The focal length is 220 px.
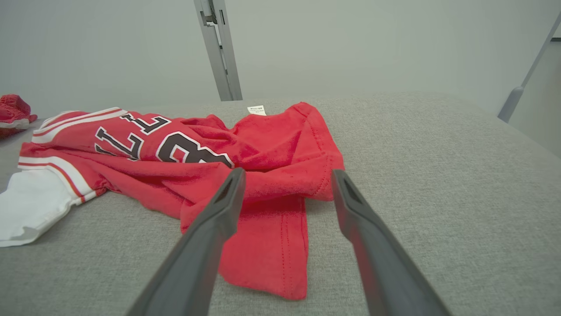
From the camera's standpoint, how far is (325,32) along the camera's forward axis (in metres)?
0.61

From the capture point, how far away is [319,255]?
0.17 metres

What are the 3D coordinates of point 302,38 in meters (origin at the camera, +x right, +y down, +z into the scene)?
(0.064, -0.338, 0.618)

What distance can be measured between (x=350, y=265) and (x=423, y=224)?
2.95 inches

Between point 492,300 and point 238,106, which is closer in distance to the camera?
point 492,300

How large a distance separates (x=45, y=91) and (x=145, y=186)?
2.839 ft

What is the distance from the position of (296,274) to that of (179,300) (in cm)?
11.5

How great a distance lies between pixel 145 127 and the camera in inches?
9.08

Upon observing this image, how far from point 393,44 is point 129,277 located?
0.77m

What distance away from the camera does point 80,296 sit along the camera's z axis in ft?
0.50

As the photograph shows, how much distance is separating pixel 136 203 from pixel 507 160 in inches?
16.05

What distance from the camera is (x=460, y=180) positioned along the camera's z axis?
0.706 ft

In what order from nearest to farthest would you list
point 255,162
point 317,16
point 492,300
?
point 492,300 → point 255,162 → point 317,16

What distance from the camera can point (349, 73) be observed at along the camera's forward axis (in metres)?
0.68

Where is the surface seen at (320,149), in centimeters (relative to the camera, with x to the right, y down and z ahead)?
(4.0, -0.6, 21.3)

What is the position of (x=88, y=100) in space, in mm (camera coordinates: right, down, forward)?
(-658, -191, 721)

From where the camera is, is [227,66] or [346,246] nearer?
[346,246]

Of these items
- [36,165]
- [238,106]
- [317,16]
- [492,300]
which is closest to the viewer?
[492,300]

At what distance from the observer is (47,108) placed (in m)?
0.73

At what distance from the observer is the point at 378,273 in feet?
0.20

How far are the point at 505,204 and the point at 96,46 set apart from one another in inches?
37.28

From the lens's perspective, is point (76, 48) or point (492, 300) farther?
point (76, 48)

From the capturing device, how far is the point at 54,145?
0.27 meters
